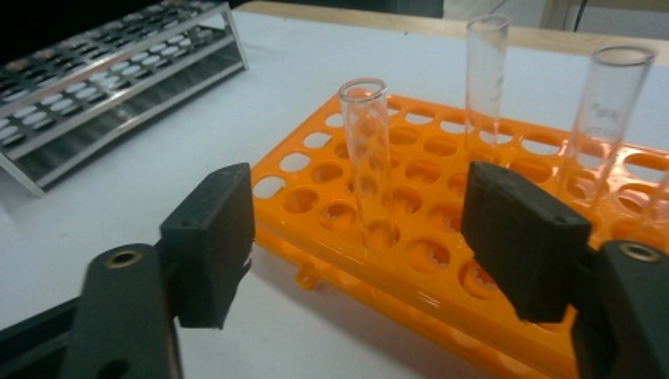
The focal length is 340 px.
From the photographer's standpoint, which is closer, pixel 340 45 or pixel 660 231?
pixel 660 231

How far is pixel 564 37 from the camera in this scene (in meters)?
0.393

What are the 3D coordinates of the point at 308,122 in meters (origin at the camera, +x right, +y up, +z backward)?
(-0.016, 0.043, -0.221)

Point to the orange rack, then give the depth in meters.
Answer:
[441, 261], 0.142 meters

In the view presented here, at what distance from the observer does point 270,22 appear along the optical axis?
0.503 m

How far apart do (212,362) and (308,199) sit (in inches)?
3.73

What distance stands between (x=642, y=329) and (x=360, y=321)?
0.453ft

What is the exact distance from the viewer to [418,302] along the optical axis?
13.4cm

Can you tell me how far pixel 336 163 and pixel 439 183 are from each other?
56 millimetres

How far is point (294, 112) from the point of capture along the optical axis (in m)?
0.323

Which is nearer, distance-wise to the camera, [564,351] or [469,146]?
[564,351]

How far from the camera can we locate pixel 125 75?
322 mm

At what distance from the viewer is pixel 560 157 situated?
168 millimetres

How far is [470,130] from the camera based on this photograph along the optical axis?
0.166m

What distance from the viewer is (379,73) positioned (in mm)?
352

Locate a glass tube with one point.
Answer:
(368, 161)

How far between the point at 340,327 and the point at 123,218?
7.32 inches

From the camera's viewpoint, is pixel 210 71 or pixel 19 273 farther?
pixel 210 71

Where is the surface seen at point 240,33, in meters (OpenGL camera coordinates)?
(-0.133, 0.222, -0.489)
